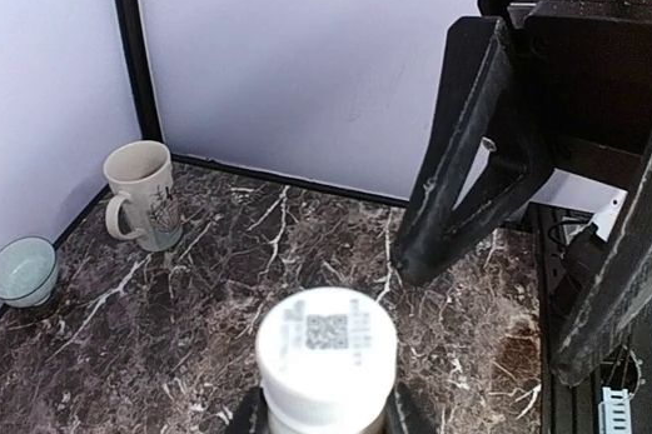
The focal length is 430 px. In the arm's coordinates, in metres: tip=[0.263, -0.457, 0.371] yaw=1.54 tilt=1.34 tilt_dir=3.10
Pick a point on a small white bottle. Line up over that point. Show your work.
Small white bottle: at (327, 339)
Going straight down, the gripper lands at: (328, 403)
Offset right in the image ≈ -0.001 m
Offset up in the image ≈ -0.001 m
Image right, in the arm's axes = (cos(yaw), sin(yaw)) = (cos(1.54), sin(1.54)) = (0.031, 1.000)
Image up, in the arm's axes = (-sin(yaw), cos(yaw)) = (-1.000, 0.031)
Move = offset right × image right + offset up × image up = -0.001 × (0.031, 1.000) + (-0.001) × (-1.000, 0.031) = (0.001, -0.001) m
New position = tip + move = (0.263, -0.457) + (0.001, -0.001) = (0.264, -0.458) m
Distance to move = √(0.001² + (-0.001)²) = 0.001 m
Lined up before the move (within 0.02 m)? 0.001 < 0.02, so yes
